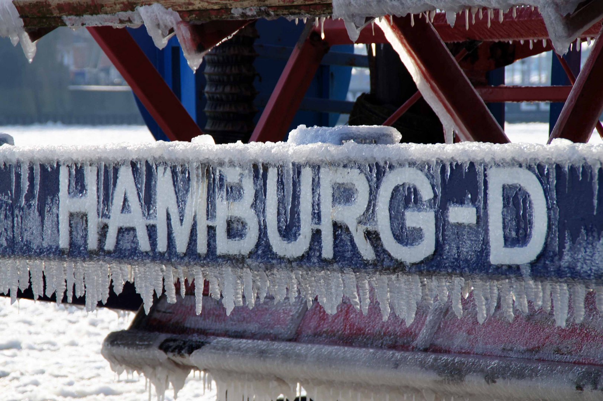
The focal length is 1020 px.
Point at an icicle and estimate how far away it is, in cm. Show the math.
Pixel: (199, 290)
Opposite edges: (197, 266), (200, 313)
Apparent size = sqrt((200 - 197)^2 + (313 - 266)^2) = 47 px
Real size: about 9.9 cm
Distance from the camera = focal length * real size / apparent size = 1020 * 9.9 / 47 = 214.9 cm
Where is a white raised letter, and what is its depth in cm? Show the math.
Pixel: (497, 215)
Opposite edges: (512, 167), (517, 263)
Apparent size = sqrt((517 - 512)^2 + (263 - 167)^2) = 96 px
Real size: about 17.9 cm
Distance from the camera = focal length * real size / apparent size = 1020 * 17.9 / 96 = 190.2 cm
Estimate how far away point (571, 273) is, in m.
1.881
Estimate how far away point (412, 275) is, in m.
1.965
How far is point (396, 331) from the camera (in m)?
2.343
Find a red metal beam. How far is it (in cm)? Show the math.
Pixel: (443, 78)
Opposite edges: (394, 17), (495, 143)
Apparent size = sqrt((495 - 394)^2 + (143 - 17)^2) = 161 px
Real size: about 40.5 cm
Distance from the camera = focal length * real size / apparent size = 1020 * 40.5 / 161 = 256.6 cm
